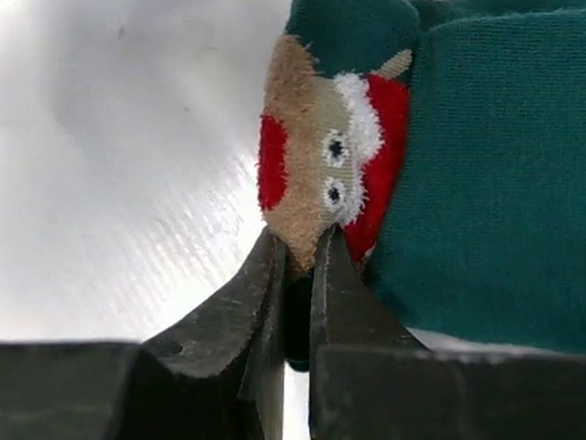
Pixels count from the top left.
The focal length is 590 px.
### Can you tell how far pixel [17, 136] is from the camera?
20.2 cm from the camera.

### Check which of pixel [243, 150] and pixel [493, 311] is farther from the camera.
The farther one is pixel [243, 150].

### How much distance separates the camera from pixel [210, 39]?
I'd estimate 17.4 cm.

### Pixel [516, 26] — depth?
The depth is 13.2 cm.

